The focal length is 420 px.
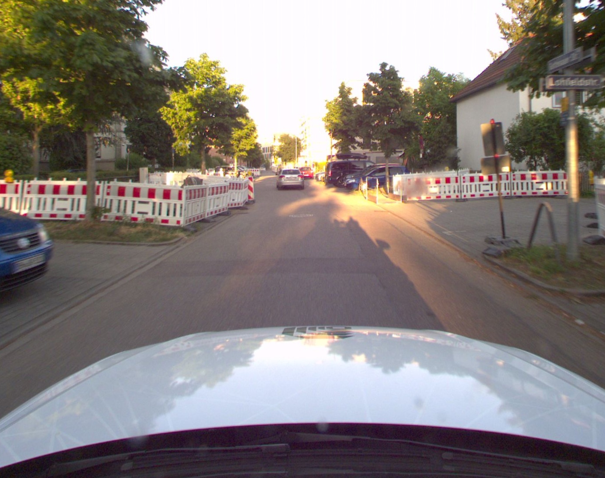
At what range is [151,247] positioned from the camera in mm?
8616

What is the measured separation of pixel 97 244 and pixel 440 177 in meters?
13.1

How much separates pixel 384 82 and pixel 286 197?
790 cm

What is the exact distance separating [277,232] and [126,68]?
491 cm

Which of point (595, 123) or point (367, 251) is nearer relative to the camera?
point (367, 251)

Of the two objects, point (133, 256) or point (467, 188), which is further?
point (467, 188)

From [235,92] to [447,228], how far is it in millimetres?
15513

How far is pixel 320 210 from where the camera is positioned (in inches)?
591

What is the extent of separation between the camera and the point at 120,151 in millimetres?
43855

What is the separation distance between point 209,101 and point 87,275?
1529cm

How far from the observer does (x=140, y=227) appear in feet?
32.9

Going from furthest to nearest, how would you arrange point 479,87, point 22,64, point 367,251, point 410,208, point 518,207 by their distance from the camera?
point 479,87 → point 410,208 → point 518,207 → point 22,64 → point 367,251

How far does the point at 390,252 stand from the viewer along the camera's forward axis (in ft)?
25.2

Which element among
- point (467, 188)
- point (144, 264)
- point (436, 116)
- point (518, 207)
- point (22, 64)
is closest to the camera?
point (144, 264)

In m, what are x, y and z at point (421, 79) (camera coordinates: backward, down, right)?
(-32.17, -12.55, 9.51)

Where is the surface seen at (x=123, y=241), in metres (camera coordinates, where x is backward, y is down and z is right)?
(-8.86, 0.02, -3.66)

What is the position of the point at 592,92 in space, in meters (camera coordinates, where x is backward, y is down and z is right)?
(-6.68, -2.40, 4.84)

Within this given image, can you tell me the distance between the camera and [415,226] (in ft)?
37.1

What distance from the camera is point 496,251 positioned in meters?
7.01

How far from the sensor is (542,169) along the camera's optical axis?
17.1 metres

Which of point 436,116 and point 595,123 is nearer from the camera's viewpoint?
point 595,123

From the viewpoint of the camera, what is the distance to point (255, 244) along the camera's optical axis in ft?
28.7

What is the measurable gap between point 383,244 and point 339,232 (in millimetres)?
1706
